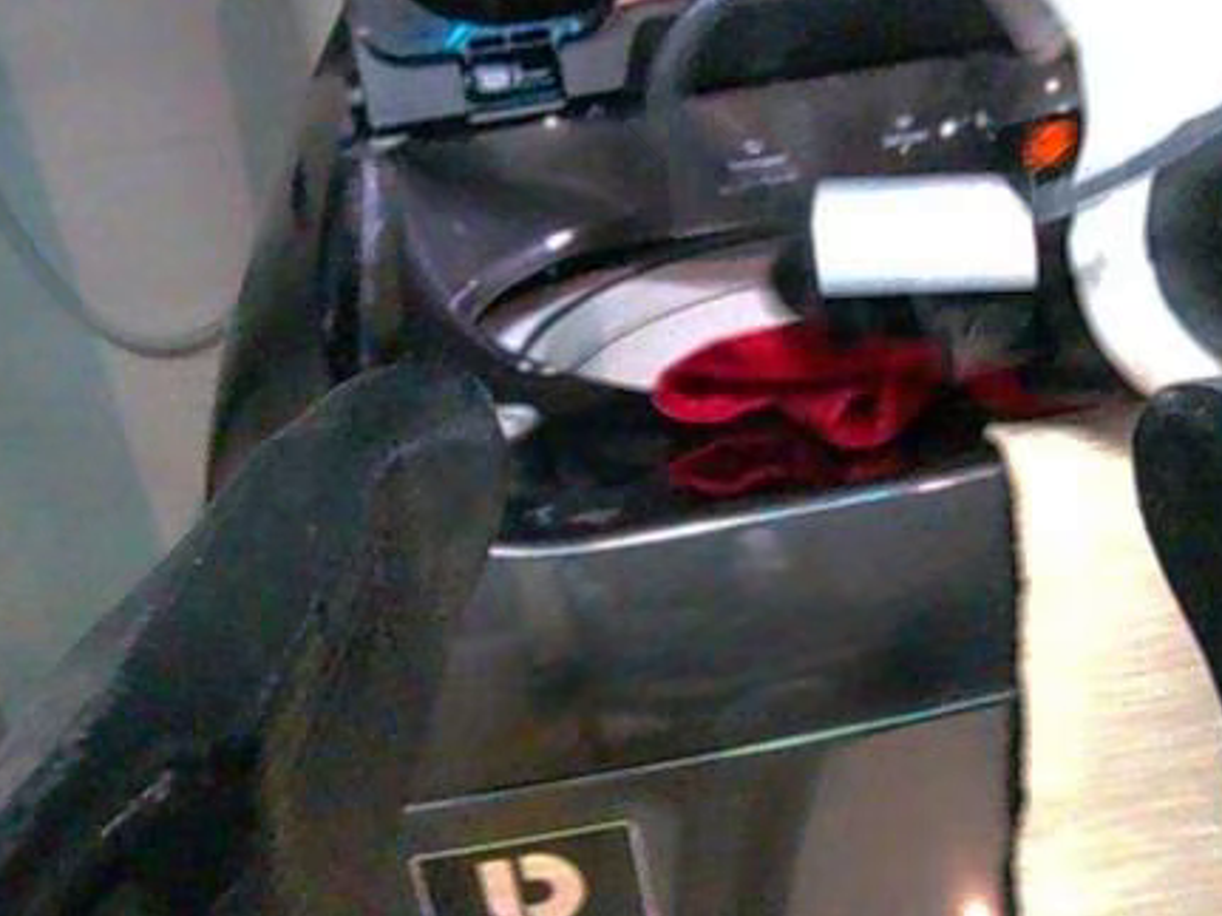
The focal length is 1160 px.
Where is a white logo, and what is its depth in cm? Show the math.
Pixel: (523, 911)
Opposite edges: (483, 891), (585, 891)
Span in pixels = 585 - 483 = 102 px
Physical span ≈ 2.1 cm
Distance = focal length × physical span / span in pixels = 1160 × 2.1 / 102 = 23.9 cm
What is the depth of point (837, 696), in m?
0.237
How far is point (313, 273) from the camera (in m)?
0.316
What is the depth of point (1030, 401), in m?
0.258
